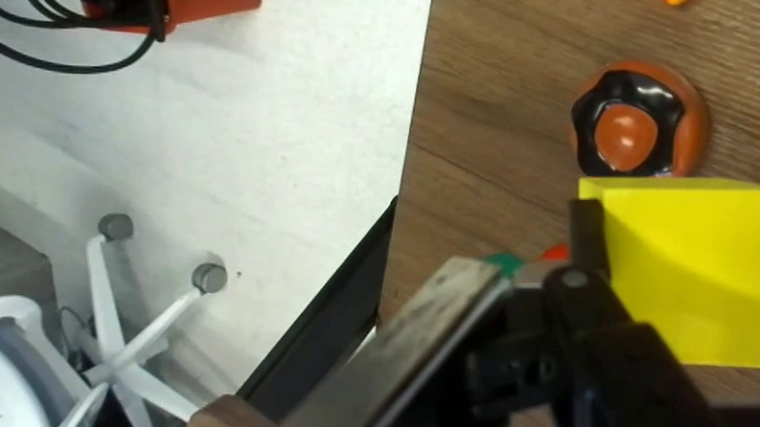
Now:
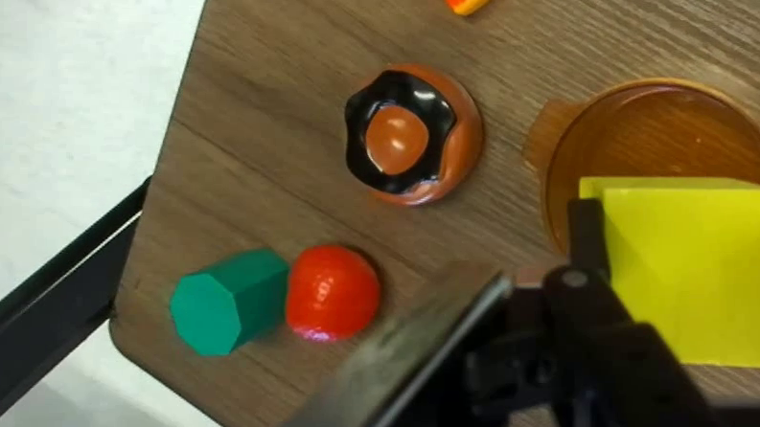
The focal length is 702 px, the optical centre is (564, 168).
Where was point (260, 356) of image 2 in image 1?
hidden
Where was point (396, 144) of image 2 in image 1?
[625, 141]
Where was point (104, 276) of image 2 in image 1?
[370, 287]
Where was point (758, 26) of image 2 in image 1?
out of view
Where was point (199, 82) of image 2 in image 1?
[430, 107]
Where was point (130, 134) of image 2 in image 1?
[340, 159]
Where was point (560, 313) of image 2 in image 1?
on the gripper
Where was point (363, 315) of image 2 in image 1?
hidden
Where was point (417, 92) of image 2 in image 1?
[640, 88]
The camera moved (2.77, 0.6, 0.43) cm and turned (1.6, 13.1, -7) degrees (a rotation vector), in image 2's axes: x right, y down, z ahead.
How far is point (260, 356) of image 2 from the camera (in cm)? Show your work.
Match in image 1: hidden, so can't triangulate
Depth ≈ 35.6 cm
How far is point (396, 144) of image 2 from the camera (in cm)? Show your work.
Match in image 1: (625, 141)
Lens distortion: small
Without the rotation = (625, 141) rotated by (-1.6, -13.1, 7) degrees = (466, 158)
Parallax in x = 466 - 396 = 70 px
Pixels from centre = 466 - 564 = -98 px
Depth = (focal length × move right - pixels from centre × move ahead) / parallax = (702 × 2.77 - (-98) × 0.43) / 70 = (1944.54 - (-42.14)) / 70 = 1986.68 / 70 = 28.4 cm
